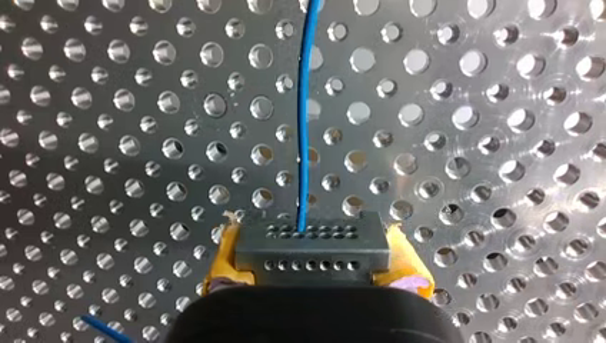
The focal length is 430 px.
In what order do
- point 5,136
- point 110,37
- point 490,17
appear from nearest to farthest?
point 490,17
point 110,37
point 5,136

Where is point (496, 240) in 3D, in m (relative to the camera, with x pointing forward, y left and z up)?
(0.180, -0.080, -0.024)

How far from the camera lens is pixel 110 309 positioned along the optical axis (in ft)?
0.734

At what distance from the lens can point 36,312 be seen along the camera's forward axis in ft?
0.763

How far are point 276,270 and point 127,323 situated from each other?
0.478 ft

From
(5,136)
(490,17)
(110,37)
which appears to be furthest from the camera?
(5,136)

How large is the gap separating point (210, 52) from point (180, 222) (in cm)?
7.8

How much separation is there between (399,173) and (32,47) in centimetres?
16.5

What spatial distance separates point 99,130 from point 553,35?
7.29 inches

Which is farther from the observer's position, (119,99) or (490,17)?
(119,99)

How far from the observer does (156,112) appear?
0.605 ft

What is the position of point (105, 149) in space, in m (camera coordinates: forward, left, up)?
(0.194, 0.090, 0.015)

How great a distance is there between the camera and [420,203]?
0.180 metres

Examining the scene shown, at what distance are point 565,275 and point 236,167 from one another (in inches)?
5.73

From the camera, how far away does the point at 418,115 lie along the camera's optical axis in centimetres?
16.8

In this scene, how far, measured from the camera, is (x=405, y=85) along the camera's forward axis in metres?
0.165

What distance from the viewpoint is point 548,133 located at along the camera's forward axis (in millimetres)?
163

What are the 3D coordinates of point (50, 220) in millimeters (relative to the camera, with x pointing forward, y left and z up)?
(211, 124, -18)

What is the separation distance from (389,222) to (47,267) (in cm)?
17.4

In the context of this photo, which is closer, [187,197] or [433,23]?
[433,23]

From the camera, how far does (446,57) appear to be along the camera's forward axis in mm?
160

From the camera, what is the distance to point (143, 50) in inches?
6.95

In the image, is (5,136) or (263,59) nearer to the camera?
(263,59)
